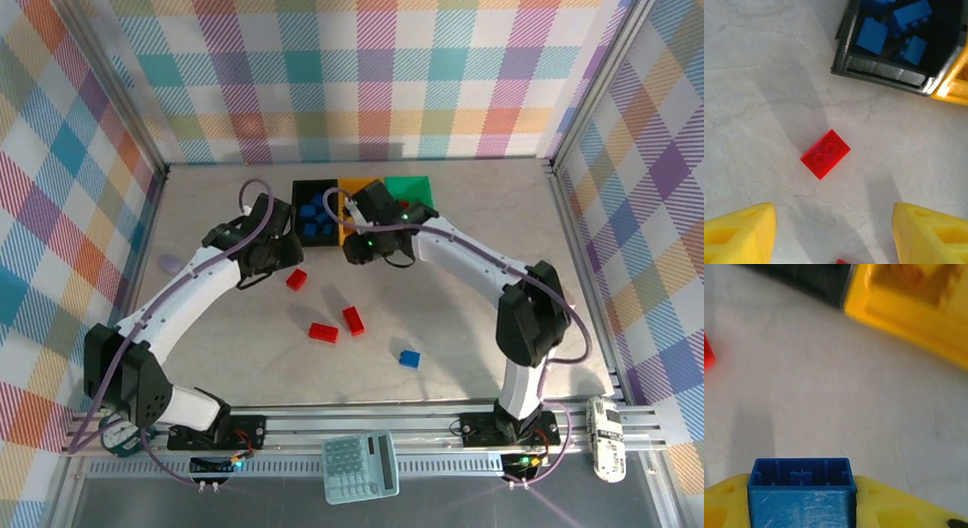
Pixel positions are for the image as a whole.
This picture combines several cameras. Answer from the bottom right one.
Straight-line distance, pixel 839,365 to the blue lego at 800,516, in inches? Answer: 6.8 in
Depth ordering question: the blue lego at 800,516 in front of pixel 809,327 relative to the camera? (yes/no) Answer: Yes
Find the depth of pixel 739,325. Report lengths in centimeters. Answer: 24.5 cm
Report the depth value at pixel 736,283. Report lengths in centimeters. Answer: 24.7 cm
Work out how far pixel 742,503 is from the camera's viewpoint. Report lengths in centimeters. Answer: 7.0 cm
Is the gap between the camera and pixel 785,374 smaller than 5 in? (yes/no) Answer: No
